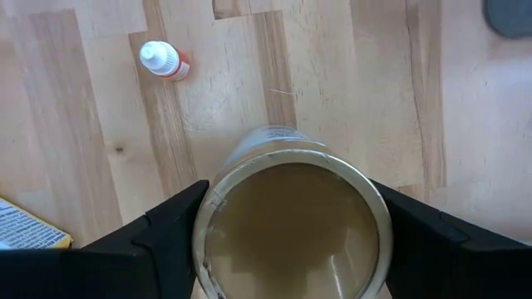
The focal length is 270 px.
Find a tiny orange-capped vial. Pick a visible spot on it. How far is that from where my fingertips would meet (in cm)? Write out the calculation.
Where the fingertips would meet: pixel (290, 193), depth ~ 10.9 cm
Tiny orange-capped vial: pixel (163, 61), depth ~ 13.8 cm
Forward = object depth - fingertip depth = 13.8 - 10.9 = 2.9 cm
Right of the fingertips ~ -6.2 cm
Down from the fingertips ~ -6.3 cm
Total distance = sqrt(forward**2 + right**2 + down**2) = sqrt(2.9**2 + (-6.2)**2 + (-6.3)**2) = 9.3 cm
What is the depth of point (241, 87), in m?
0.179
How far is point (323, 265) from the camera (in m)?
0.082
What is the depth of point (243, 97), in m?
0.179
